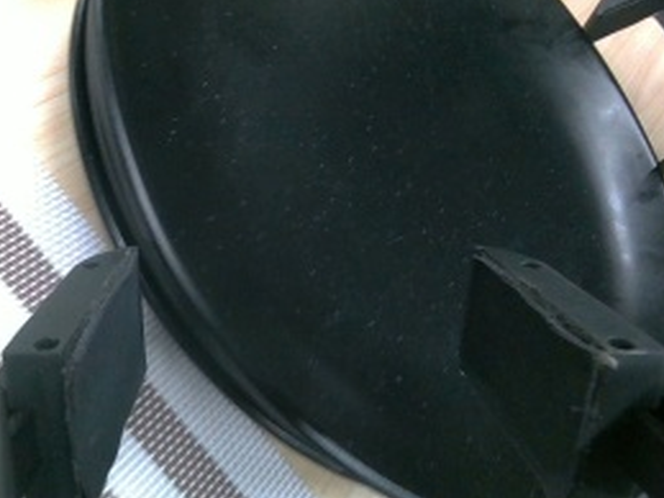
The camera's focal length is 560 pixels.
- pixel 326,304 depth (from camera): 5.1 inches.
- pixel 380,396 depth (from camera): 5.2 inches.
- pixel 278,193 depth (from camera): 5.4 inches.
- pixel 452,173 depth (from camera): 7.6 inches.
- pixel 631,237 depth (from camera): 8.7 inches.
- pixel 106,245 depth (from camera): 5.4 inches.
